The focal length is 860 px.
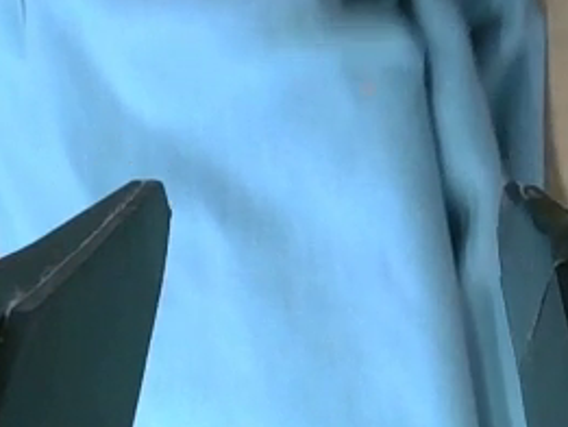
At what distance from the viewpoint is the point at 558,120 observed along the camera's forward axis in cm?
18.0

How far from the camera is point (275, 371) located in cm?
25.6

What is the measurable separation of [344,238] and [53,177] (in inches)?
5.42

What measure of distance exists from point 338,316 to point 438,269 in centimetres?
3.9

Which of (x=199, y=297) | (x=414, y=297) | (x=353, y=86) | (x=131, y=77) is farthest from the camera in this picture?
(x=199, y=297)

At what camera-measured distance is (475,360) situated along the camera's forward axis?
0.209m

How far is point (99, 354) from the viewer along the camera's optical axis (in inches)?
4.43

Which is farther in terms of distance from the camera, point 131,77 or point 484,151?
point 131,77

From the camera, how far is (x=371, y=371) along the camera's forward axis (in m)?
0.224

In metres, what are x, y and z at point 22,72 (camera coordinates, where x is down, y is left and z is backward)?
(-0.048, 0.088, -0.290)

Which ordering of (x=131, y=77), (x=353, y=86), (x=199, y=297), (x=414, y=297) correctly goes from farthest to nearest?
(x=199, y=297), (x=131, y=77), (x=414, y=297), (x=353, y=86)

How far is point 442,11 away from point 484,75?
0.021 meters

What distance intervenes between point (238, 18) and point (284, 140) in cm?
3.2

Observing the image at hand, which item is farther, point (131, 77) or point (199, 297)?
point (199, 297)

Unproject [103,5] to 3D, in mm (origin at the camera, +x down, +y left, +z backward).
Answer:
(-56, 48, -227)

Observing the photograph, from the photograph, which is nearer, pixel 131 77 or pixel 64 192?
pixel 131 77

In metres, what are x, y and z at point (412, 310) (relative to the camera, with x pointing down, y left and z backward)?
(0.022, -0.030, -0.203)

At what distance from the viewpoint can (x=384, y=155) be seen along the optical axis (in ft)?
0.610

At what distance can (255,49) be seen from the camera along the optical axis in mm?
192

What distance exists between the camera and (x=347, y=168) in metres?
0.195

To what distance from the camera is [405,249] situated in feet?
0.636

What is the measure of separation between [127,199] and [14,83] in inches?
7.37

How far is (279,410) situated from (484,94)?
126 millimetres
